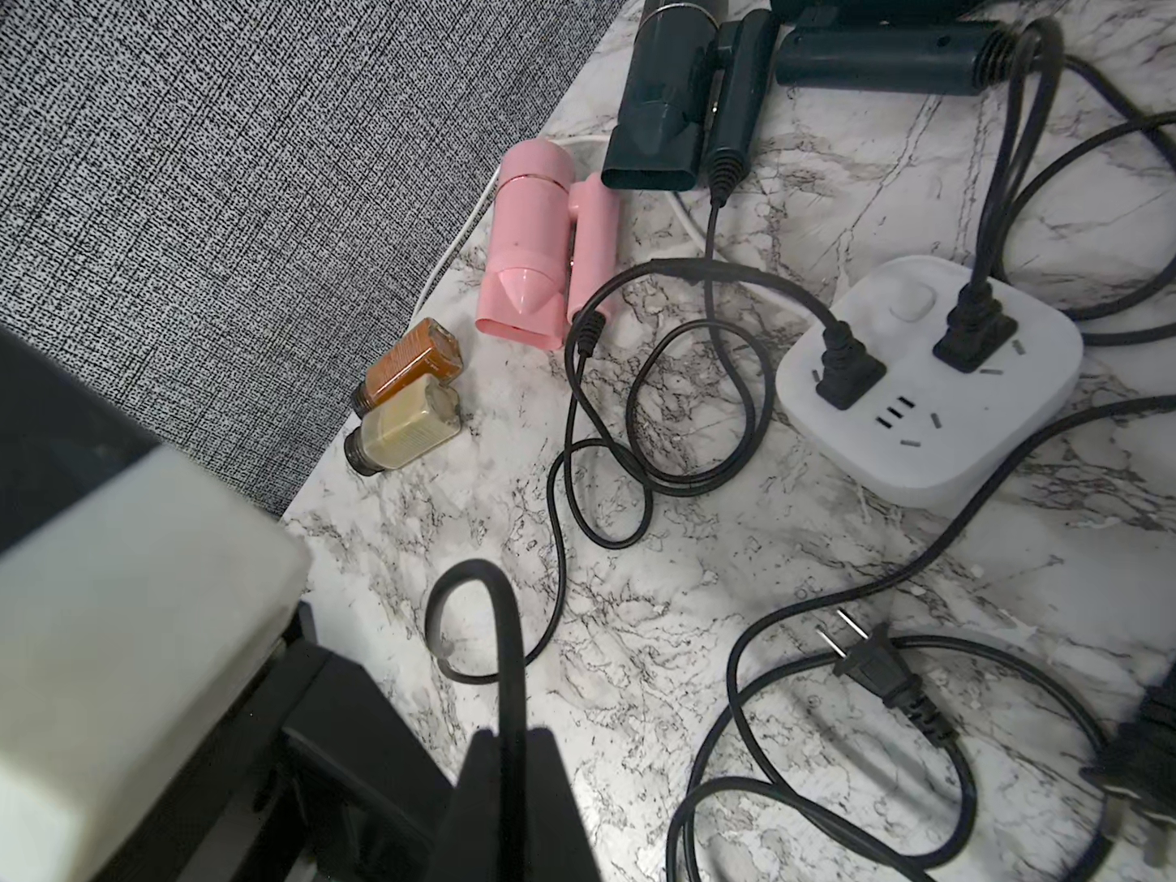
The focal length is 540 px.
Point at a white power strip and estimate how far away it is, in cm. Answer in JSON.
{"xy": [936, 424], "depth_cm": 24.6}
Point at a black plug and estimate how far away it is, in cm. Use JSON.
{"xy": [979, 330], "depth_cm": 22.9}
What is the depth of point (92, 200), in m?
0.459
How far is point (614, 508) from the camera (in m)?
0.363
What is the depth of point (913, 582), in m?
0.254
